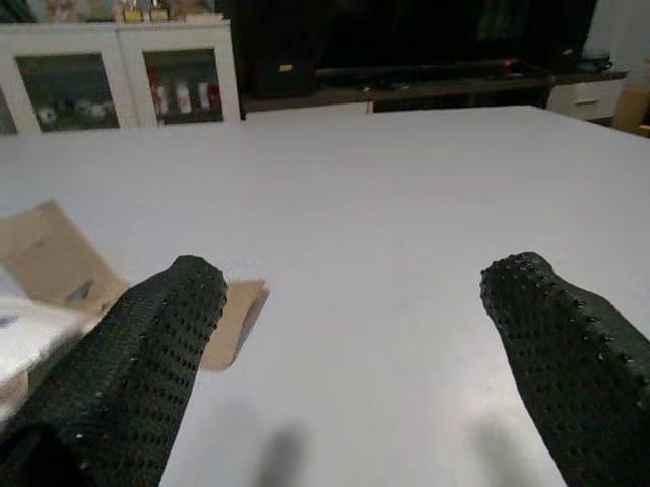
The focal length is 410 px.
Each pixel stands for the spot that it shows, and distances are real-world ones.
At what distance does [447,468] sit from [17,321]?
0.20 meters

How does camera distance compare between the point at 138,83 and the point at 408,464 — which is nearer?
the point at 408,464

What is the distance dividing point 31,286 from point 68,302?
2.0cm

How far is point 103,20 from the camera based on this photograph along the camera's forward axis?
1385 mm

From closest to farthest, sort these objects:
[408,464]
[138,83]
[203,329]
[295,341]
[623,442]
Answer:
[623,442] < [203,329] < [408,464] < [295,341] < [138,83]

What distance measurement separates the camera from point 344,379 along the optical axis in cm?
18.0

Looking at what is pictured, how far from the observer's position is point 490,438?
0.15 meters

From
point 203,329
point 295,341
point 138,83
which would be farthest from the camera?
point 138,83

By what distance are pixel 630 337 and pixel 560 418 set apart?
20 mm

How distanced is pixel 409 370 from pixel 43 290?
180 mm

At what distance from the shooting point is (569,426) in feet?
0.24

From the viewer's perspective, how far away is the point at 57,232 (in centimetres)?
21.4

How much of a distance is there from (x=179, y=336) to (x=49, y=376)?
0.069 feet

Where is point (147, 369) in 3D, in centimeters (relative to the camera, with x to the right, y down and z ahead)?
(-2.8, 2.1, 6.6)

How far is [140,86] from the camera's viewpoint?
4.237 feet

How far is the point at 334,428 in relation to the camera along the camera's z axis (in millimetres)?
159

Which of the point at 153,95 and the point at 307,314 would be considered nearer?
the point at 307,314

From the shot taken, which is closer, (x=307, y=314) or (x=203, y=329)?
(x=203, y=329)

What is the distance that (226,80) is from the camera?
1363 millimetres

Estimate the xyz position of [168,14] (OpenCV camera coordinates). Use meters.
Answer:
(-0.544, -0.783, 1.438)

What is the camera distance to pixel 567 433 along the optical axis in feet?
0.24

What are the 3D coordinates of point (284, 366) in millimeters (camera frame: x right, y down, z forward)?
(-18, 59, 188)

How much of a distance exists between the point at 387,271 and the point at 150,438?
19.9 centimetres
